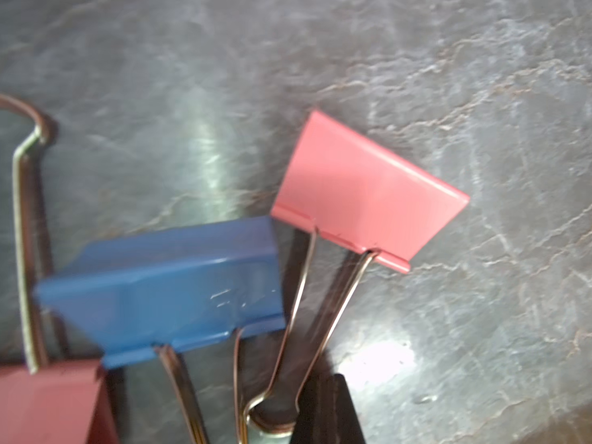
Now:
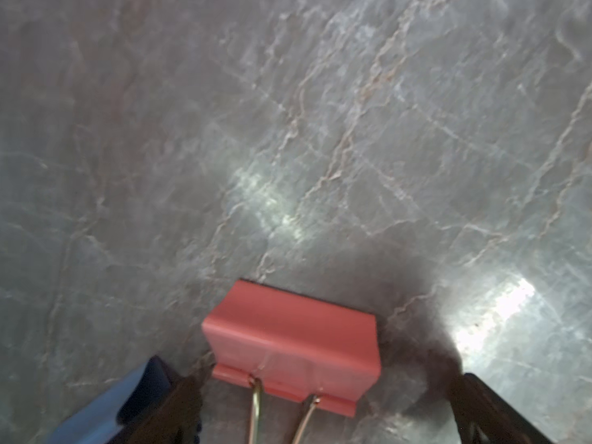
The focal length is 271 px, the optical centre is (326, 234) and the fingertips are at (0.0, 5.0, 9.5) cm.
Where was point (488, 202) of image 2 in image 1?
[519, 229]
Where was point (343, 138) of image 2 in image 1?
[466, 105]
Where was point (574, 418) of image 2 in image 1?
[483, 421]
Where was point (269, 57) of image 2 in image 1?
out of view
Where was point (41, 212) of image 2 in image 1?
out of view
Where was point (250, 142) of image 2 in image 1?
[402, 44]
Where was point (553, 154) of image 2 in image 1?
[563, 226]
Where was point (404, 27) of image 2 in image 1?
[540, 70]
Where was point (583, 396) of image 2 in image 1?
[496, 407]
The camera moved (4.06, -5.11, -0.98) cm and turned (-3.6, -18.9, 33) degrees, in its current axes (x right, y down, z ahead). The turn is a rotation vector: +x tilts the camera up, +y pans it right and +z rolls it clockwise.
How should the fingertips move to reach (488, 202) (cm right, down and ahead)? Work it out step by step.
Match in image 1: (519, 229)
Lens distortion: small
Corrected for the turn = (519, 229) rotated by (3.6, 18.9, -33) degrees = (644, 30)
Parallax in y = 30 − 202 = -172 px
Pixels from centre = 30 − 234 = -204 px
Depth = (focal length × move down − pixels from centre × move ahead) / parallax = (271 × (-5.11) − (-204) × (-0.98)) / (-172) = (-1384.81 − 199.92) / (-172) = -1584.73 / (-172) = 9.2 cm
Right of the camera = (x − centre x) × depth / focal length = (488 − 326) × 9.2 / 271 = 5.5 cm
Down from the camera = (y − centre y) × depth / focal length = (202 − 234) × 9.2 / 271 = -1.1 cm
From the fingertips = (right, down, depth) − fingertips = (5.5, -1.1, 9.2) − (0.0, 5.0, 9.5) = (5.5, -6.1, -0.3) cm
Would the fingertips close on that exact spot? no
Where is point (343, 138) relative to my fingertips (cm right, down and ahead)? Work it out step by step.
Match in image 1: (466, 105)
Lens distortion: small
Corrected for the turn = (466, 105) rotated by (3.6, 18.9, -33) degrees = (475, -46)
Parallax in y = -46 − 138 = -184 px
Pixels from centre = -46 − 234 = -280 px
Depth = (focal length × move down − pixels from centre × move ahead) / parallax = (271 × (-5.11) − (-280) × (-0.98)) / (-184) = (-1384.81 − 274.4) / (-184) = -1659.21 / (-184) = 9.0 cm
Right of the camera ≈ 0.5 cm
Down from the camera ≈ -3.0 cm
From the fingertips = (right, down, depth) − fingertips = (0.5, -3.0, 9.0) − (0.0, 5.0, 9.5) = (0.5, -8.0, -0.5) cm
Would the fingertips close on that exact spot? no
